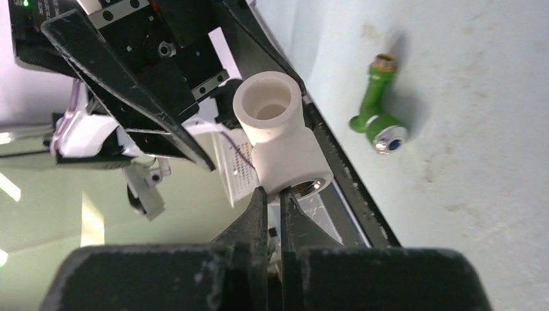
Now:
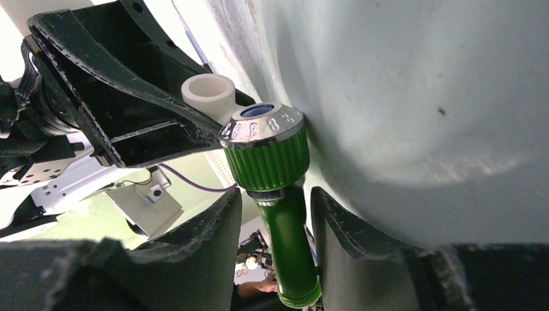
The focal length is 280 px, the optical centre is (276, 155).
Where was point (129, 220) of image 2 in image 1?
[132, 192]
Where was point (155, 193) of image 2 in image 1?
[154, 178]
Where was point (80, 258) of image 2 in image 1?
on the gripper
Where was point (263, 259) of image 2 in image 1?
hidden
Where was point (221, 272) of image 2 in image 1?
on the gripper
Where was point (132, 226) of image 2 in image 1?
[132, 199]
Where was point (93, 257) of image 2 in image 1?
on the gripper
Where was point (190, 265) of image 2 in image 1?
on the gripper
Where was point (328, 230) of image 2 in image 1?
on the gripper
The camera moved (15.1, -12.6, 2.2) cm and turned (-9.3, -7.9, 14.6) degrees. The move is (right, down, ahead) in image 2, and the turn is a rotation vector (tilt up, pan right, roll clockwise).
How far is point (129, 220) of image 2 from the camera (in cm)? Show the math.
Match in image 1: (132, 192)
Lens distortion: small
Without the rotation = (132, 192) rotated by (9.3, 7.9, -14.6) degrees = (187, 174)
Parallax in x = 187 - 129 = 58 px
Pixels from centre = 187 - 276 = -89 px
Depth = (focal length * move right - pixels from centre * move ahead) / parallax = (280 * 15.1 - (-89) * 2.2) / 58 = (4228 - (-195.8)) / 58 = 4423.8 / 58 = 76.3 cm
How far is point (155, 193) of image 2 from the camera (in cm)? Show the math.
Match in image 1: (154, 178)
Lens distortion: small
Without the rotation = (154, 178) rotated by (9.3, 7.9, -14.6) degrees = (201, 157)
Parallax in x = 201 - 155 = 46 px
Pixels from centre = 201 - 276 = -75 px
Depth = (focal length * move right - pixels from centre * move ahead) / parallax = (280 * 15.1 - (-75) * 2.2) / 46 = (4228 - (-165)) / 46 = 4393 / 46 = 95.5 cm
